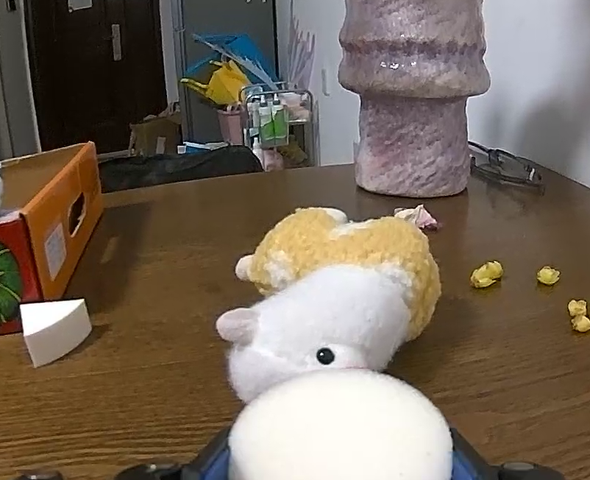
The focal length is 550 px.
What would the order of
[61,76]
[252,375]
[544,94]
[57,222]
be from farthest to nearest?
1. [61,76]
2. [544,94]
3. [57,222]
4. [252,375]

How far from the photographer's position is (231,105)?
101.77 inches

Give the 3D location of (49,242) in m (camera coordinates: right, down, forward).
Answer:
(-0.155, -0.002, 0.322)

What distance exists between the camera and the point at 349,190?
51.8 centimetres

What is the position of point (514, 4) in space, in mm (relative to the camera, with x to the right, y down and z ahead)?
(271, -311, 616)

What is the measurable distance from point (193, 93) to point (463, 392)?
284.2 cm

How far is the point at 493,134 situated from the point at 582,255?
1.357ft

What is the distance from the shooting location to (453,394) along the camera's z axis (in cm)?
22.6

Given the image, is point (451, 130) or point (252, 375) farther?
point (451, 130)

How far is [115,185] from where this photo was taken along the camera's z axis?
1.237 meters

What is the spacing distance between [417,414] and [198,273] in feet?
0.869

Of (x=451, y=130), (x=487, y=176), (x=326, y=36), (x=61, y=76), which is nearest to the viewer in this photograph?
(x=451, y=130)

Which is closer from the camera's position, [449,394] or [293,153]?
[449,394]

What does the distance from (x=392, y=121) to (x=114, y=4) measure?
450.8 cm

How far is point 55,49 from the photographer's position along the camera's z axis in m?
4.226

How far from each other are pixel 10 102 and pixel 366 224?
4409mm

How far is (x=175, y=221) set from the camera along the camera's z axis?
1.542ft

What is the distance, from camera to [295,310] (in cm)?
21.6

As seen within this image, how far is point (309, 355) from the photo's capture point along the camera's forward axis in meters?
0.203

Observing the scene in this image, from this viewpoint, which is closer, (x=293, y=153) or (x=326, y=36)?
(x=326, y=36)

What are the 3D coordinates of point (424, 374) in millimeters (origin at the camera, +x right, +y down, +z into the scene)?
(59, 61, 241)

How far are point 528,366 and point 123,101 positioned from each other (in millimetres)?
4749

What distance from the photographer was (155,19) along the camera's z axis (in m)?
4.317
